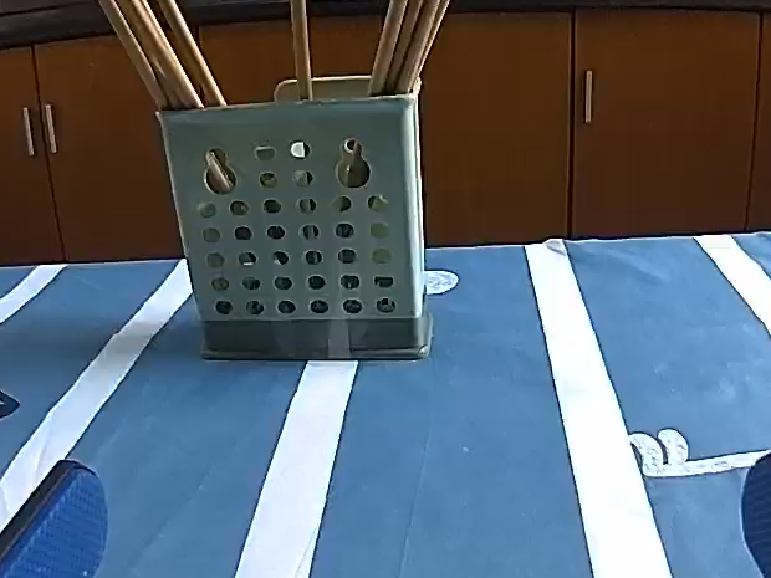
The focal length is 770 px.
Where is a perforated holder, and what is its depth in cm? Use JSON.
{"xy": [300, 200], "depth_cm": 38.6}
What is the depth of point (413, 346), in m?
0.415
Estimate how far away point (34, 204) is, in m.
1.580
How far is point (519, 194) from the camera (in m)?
1.602
